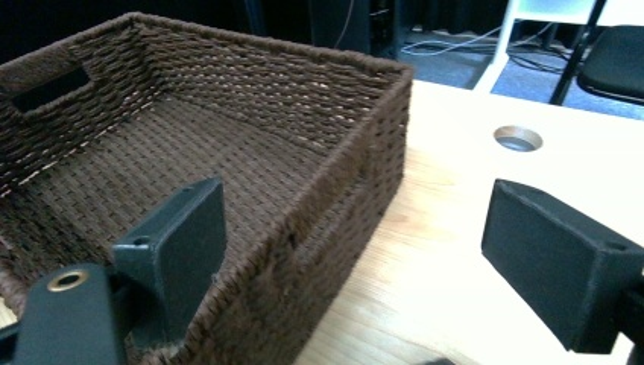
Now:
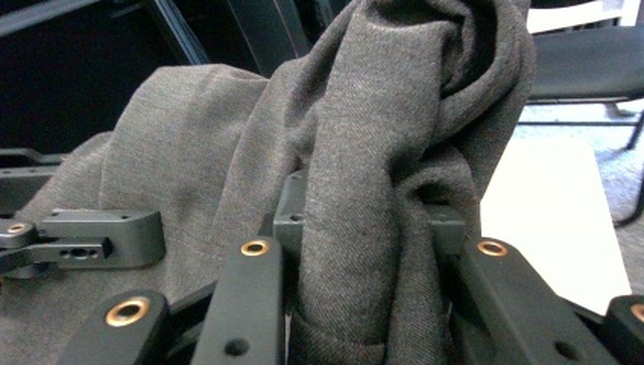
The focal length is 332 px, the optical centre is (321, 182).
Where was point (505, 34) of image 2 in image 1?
out of view
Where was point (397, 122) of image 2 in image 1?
out of view
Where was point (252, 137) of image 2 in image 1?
out of view
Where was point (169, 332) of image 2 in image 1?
on the gripper
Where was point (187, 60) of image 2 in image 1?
out of view
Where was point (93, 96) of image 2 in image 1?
out of view
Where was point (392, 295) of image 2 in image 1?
out of view
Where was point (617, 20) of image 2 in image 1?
out of view
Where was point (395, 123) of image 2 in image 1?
out of view
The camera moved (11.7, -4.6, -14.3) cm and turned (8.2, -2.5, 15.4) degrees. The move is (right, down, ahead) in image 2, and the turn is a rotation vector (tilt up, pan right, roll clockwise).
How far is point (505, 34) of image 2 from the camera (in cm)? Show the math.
Match in image 1: out of view, so can't triangulate
Estimated depth ≈ 6.8 cm
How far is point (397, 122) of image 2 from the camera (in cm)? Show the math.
Match in image 1: out of view, so can't triangulate
Estimated depth ≈ 6.8 cm
